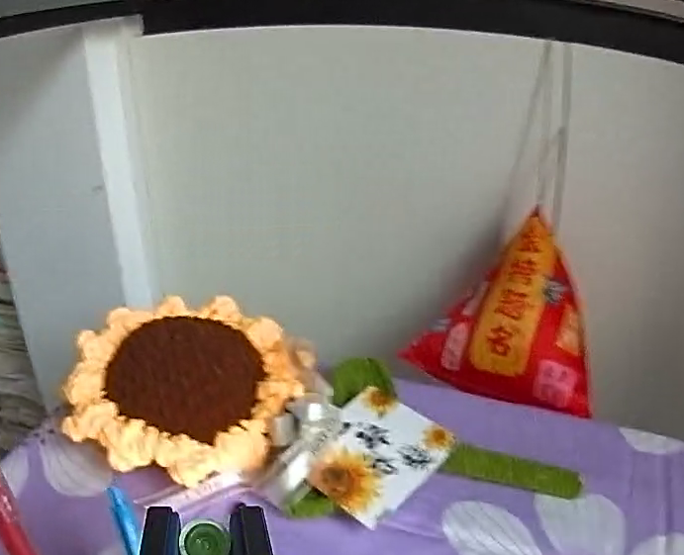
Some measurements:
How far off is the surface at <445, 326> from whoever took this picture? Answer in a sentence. Relative to the camera, the surface at <445, 326> sits at a depth of 64 cm.
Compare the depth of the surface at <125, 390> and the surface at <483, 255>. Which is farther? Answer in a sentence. Ranking the surface at <125, 390> and the surface at <483, 255> by depth, the farther comes out as the surface at <483, 255>.
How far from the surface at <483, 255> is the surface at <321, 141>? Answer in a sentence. A straight line from the surface at <321, 141> to the surface at <483, 255> would be 23 cm long.
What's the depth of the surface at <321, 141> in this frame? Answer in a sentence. From the lens, the surface at <321, 141> is about 71 cm away.
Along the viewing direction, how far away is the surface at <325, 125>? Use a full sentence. The distance from the camera to the surface at <325, 125> comes out to 70 cm.
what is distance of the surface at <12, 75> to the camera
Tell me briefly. The depth at the surface at <12, 75> is 70 cm.
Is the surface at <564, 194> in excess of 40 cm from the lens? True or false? True.
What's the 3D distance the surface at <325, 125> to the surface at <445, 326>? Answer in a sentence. The vector from the surface at <325, 125> to the surface at <445, 326> has a length of 27 cm.
